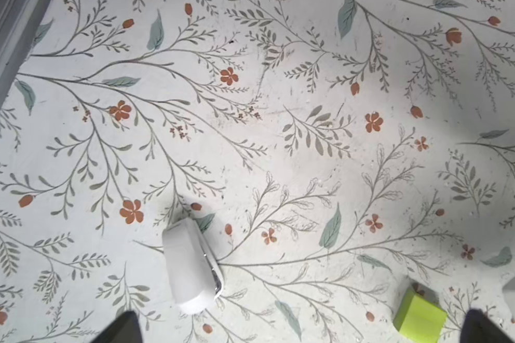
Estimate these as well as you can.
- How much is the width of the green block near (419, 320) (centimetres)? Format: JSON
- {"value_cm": 3.5}
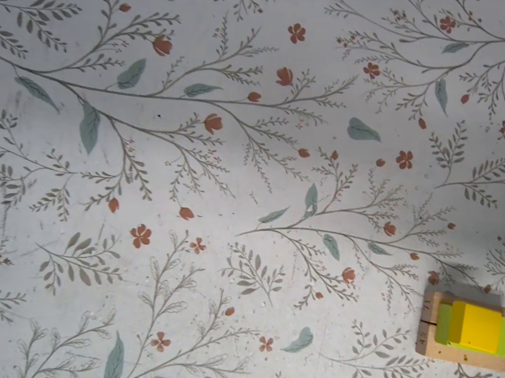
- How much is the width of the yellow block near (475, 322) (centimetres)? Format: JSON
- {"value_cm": 3.6}
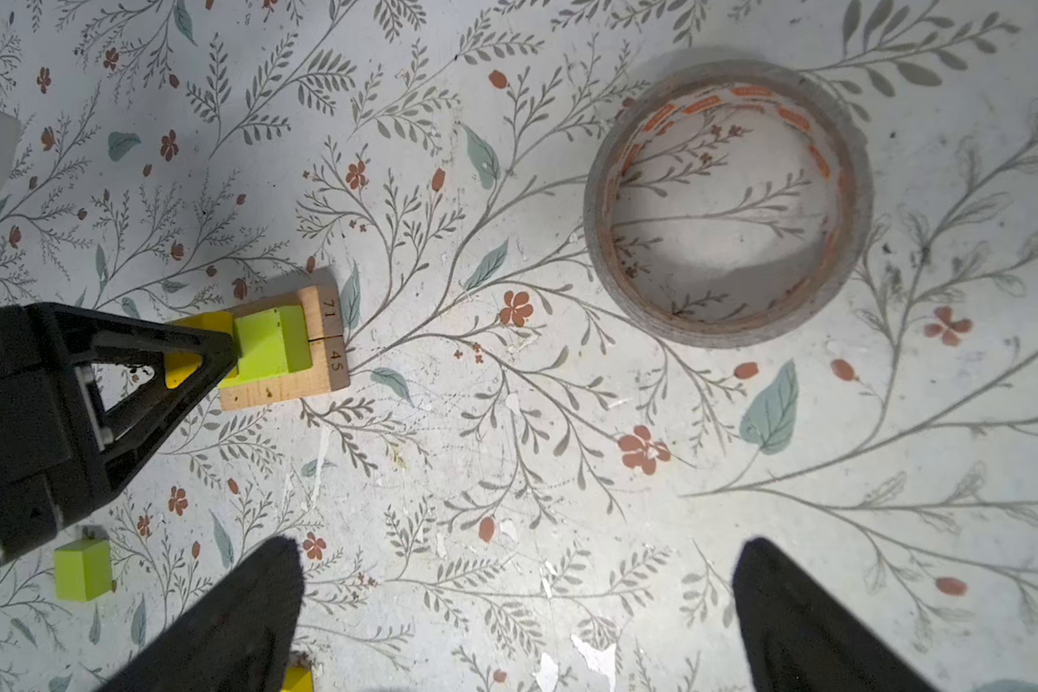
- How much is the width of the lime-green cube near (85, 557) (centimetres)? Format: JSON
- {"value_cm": 3.4}
